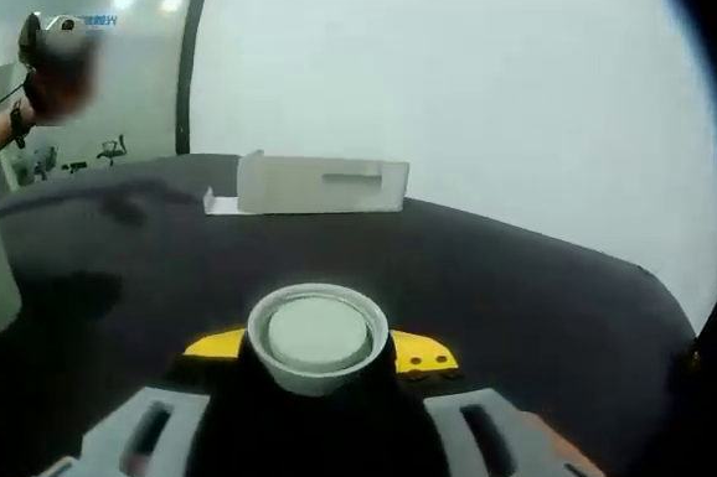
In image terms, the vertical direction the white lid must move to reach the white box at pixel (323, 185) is up.
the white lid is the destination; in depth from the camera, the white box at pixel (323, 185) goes closer
